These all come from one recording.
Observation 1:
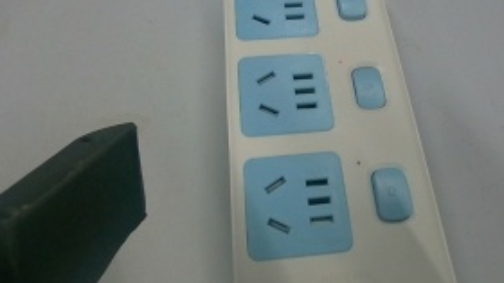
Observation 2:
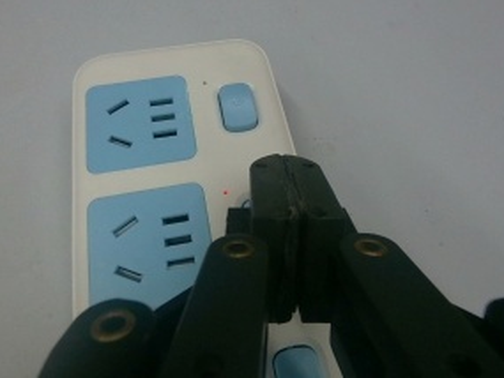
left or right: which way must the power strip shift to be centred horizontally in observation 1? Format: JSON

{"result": "left"}

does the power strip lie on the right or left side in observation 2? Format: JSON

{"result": "left"}

